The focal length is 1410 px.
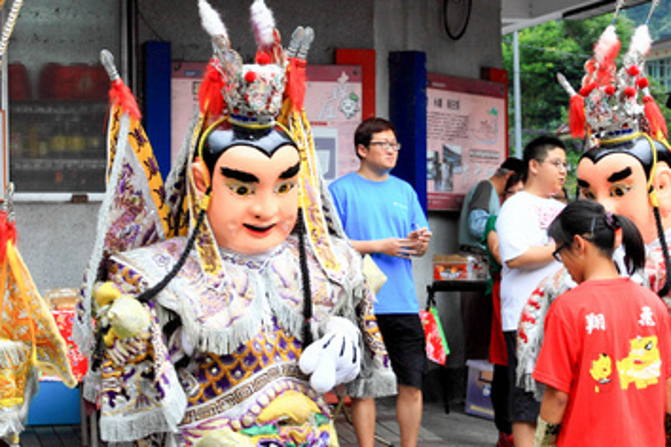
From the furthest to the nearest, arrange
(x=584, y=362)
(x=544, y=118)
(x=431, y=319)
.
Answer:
(x=544, y=118) → (x=431, y=319) → (x=584, y=362)

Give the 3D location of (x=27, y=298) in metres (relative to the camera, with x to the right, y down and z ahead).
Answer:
(-1.05, 0.26, 4.86)

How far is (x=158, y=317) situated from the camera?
4.46 metres

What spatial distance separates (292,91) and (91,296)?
97cm

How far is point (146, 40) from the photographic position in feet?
29.6

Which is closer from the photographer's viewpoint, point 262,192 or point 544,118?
point 262,192

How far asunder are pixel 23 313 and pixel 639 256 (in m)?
2.10

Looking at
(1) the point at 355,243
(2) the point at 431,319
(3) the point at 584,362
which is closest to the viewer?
(3) the point at 584,362

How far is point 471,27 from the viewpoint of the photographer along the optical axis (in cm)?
1043

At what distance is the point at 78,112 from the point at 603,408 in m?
5.37

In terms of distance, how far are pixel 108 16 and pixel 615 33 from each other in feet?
14.2

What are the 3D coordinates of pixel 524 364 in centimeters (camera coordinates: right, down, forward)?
(72, 54, 536)

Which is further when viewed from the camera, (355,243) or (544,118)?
(544,118)

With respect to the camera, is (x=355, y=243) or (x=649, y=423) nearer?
(x=649, y=423)

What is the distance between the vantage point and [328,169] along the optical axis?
31.0 ft

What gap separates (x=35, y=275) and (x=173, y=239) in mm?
4245

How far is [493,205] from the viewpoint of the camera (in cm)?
948

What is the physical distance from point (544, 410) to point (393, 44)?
5.54m

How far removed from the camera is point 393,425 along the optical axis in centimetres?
910

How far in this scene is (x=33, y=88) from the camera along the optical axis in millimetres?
8919

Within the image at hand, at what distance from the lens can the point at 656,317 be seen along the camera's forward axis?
176 inches

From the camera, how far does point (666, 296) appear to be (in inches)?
200

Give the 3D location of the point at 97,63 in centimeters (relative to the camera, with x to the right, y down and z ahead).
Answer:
(-150, -101, 903)
